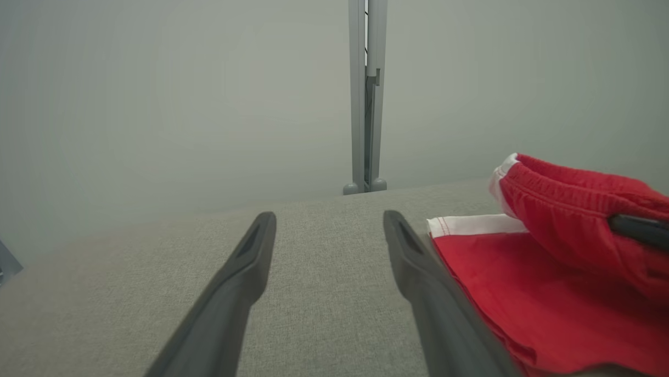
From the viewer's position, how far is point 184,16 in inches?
19.48

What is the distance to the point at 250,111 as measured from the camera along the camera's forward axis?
0.586 meters

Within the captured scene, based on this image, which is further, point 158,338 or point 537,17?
point 537,17

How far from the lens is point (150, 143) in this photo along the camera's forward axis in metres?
0.591

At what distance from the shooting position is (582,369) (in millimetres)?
147

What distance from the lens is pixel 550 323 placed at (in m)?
0.167

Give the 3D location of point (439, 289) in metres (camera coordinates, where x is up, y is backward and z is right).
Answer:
(-0.026, -0.070, 0.028)

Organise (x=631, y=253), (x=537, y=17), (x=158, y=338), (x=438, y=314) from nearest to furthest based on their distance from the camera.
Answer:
(x=438, y=314) < (x=631, y=253) < (x=158, y=338) < (x=537, y=17)

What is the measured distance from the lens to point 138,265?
0.287m

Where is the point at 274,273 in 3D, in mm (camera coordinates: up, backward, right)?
(-82, -258, -58)

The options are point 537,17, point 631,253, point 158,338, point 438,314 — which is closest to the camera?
point 438,314

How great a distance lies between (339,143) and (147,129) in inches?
16.63

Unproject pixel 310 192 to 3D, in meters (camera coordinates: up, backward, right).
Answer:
(-0.008, -0.692, -0.060)

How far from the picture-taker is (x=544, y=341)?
15.6 centimetres

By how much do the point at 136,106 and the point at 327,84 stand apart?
402 millimetres

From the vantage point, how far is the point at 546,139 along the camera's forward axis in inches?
27.62

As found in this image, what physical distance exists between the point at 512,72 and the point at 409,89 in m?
0.244

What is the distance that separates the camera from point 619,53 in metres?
0.610

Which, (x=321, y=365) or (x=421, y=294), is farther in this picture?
(x=321, y=365)

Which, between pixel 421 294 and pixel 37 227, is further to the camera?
pixel 37 227

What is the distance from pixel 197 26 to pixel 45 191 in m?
0.544

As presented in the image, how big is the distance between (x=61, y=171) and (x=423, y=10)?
2.852 feet

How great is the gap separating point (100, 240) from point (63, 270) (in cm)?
5.7
